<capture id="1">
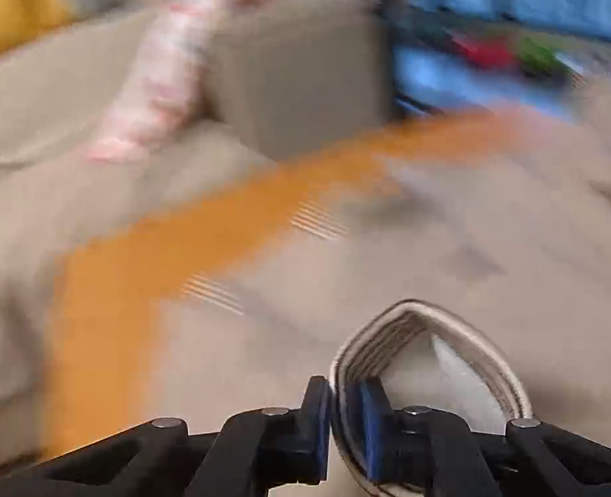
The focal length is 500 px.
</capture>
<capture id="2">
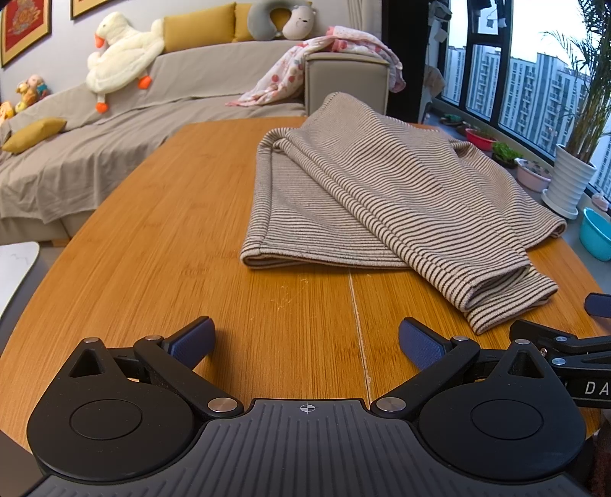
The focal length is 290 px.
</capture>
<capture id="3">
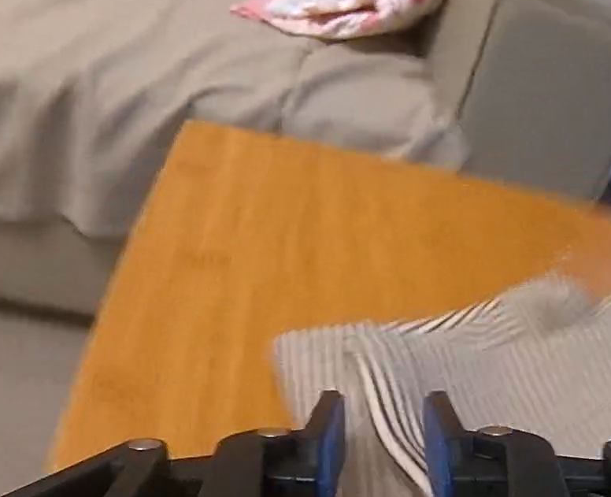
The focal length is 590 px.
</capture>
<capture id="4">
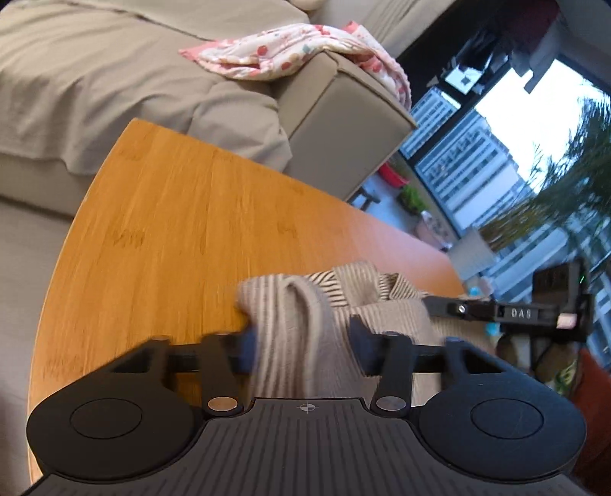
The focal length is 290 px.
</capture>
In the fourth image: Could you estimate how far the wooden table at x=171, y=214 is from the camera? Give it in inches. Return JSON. {"value_in": 6.8}
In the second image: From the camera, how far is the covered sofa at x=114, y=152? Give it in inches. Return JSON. {"value_in": 28.7}
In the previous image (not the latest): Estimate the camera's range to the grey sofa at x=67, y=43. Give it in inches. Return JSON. {"value_in": 24.9}
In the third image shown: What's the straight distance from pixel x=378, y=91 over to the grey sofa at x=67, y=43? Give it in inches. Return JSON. {"value_in": 14.8}
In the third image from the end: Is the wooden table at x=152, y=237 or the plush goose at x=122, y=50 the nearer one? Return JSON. {"value": "wooden table"}
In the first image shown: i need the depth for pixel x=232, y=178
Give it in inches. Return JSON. {"value_in": 28.5}
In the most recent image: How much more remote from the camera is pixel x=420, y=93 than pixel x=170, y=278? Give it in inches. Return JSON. {"value_in": 34.2}
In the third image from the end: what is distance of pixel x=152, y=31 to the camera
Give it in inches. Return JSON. {"value_in": 40.2}
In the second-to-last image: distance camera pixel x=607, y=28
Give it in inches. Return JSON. {"value_in": 22.0}
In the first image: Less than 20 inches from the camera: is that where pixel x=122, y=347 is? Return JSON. {"value": true}
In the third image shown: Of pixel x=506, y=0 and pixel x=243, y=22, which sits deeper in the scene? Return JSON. {"value": "pixel x=243, y=22"}
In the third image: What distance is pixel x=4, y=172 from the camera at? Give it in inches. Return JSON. {"value_in": 25.2}
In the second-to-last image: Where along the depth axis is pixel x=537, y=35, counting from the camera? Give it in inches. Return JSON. {"value_in": 22.4}
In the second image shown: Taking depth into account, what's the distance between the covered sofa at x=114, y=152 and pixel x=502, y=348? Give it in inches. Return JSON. {"value_in": 40.2}
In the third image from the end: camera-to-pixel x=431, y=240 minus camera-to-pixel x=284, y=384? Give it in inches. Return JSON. {"value_in": 2.2}
